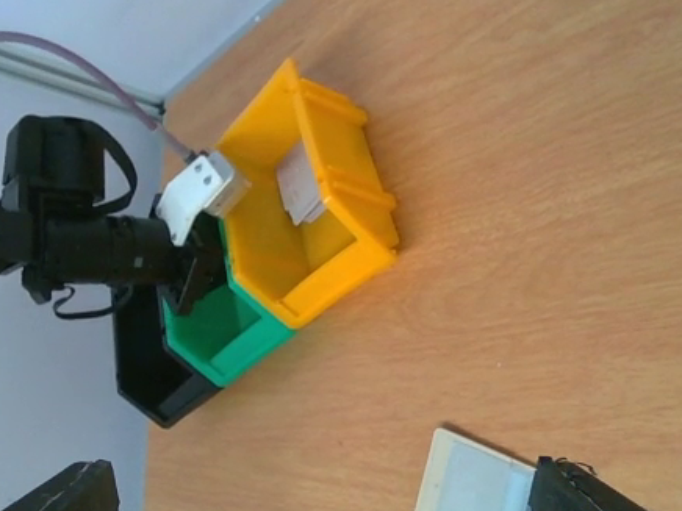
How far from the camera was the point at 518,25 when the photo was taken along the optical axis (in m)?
0.420

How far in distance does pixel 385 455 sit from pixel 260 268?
0.174 meters

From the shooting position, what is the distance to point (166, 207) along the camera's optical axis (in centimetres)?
50.7

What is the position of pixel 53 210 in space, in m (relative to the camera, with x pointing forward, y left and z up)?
(0.445, 0.211, 0.033)

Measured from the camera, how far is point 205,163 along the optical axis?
0.485 meters

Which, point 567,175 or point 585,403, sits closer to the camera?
point 585,403

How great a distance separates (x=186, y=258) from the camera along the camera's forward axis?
1.615ft

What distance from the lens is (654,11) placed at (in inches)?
13.78

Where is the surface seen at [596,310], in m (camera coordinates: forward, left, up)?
(0.344, -0.142, -0.030)

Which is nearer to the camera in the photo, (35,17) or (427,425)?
(427,425)

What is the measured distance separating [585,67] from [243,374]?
1.313 ft

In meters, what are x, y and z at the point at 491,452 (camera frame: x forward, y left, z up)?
(0.372, -0.091, -0.120)

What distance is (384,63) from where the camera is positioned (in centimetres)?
51.8

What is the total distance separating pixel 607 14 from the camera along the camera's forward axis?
0.371m

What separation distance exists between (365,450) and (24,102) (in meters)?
0.658

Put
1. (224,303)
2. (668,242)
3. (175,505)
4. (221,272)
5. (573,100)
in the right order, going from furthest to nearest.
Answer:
(175,505)
(224,303)
(221,272)
(573,100)
(668,242)

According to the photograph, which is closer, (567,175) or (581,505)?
(581,505)

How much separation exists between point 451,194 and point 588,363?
153 millimetres

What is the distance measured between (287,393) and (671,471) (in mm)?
319

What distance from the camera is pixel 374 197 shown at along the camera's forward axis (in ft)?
1.473

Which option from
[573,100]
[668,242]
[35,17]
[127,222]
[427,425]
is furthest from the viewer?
[35,17]

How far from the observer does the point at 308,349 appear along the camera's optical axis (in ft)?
1.732

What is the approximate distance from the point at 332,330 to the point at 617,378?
0.237 metres
